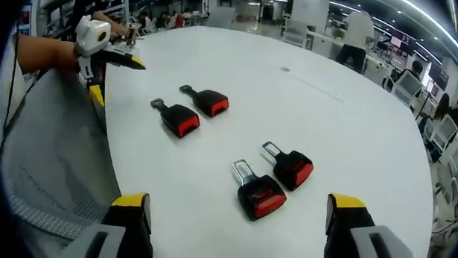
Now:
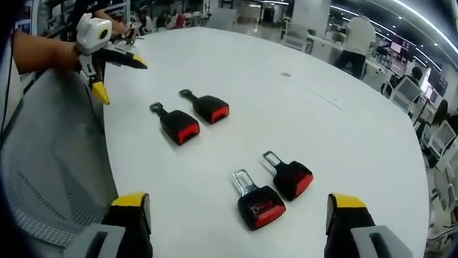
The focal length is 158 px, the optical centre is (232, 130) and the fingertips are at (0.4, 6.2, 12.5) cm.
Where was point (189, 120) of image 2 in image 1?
[189, 113]
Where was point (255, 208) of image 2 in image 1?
[254, 197]
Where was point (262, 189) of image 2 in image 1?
[262, 178]
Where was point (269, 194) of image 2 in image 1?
[270, 184]
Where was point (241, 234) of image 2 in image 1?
[242, 225]
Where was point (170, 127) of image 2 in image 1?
[171, 122]
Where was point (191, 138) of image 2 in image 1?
[191, 131]
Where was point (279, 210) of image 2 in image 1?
[280, 199]
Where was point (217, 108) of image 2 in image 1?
[217, 101]
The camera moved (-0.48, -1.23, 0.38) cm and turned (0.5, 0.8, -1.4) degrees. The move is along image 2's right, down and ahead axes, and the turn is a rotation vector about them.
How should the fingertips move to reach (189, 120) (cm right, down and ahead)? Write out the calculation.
Match in image 1: (189, 113)
Lens distortion: small
With the camera's turn undone = (189, 113) rotated by (-0.5, -0.8, 1.4) degrees = (187, 113)
Shift in y = 113 − 120 = -7 px, too small to triangulate
Depth by eye ≈ 29.4 cm
Right of the camera = (x − centre x) × depth ÷ focal length = (189 − 232) × 29.4 ÷ 158 = -8.0 cm
Down from the camera = (y − centre y) × depth ÷ focal length = (120 − 130) × 29.4 ÷ 158 = -1.9 cm
From the fingertips = (right, down, depth) − fingertips = (-8.0, -1.9, 29.4) − (0.4, 6.2, 12.5) = (-8.4, -8.1, 16.9) cm
Between the fingers? no
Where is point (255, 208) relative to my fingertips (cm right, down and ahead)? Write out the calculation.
Match in image 1: (254, 197)
Lens distortion: small
With the camera's turn undone = (254, 197) rotated by (-0.5, -0.8, 1.4) degrees = (250, 199)
Shift in y = 199 − 208 = -9 px, too small to triangulate
Depth by eye ≈ 18.4 cm
Right of the camera ≈ 2.9 cm
Down from the camera ≈ 10.1 cm
From the fingertips = (right, down, depth) − fingertips = (2.9, 10.1, 18.4) − (0.4, 6.2, 12.5) = (2.5, 3.9, 5.9) cm
Between the fingers? no
